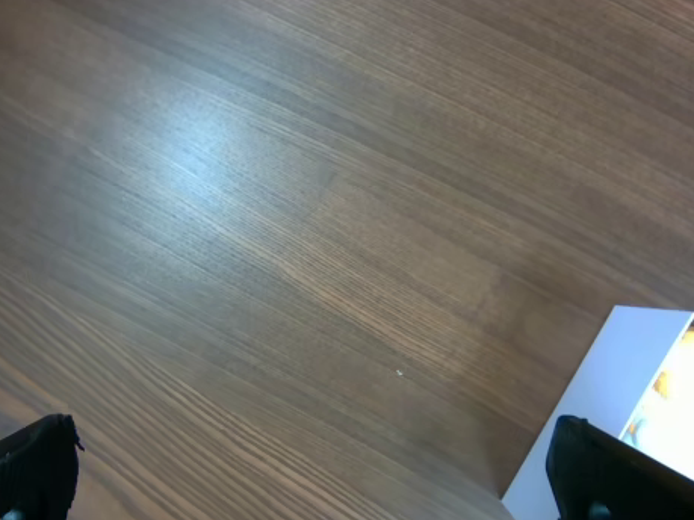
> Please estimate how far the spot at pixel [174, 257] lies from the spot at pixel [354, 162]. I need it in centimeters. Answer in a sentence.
I'd say 17.7 centimetres.
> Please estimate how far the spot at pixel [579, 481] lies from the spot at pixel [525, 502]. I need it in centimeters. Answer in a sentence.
I'd say 34.7 centimetres.
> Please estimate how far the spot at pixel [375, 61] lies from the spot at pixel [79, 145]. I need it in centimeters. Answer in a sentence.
I'd say 27.5 centimetres.
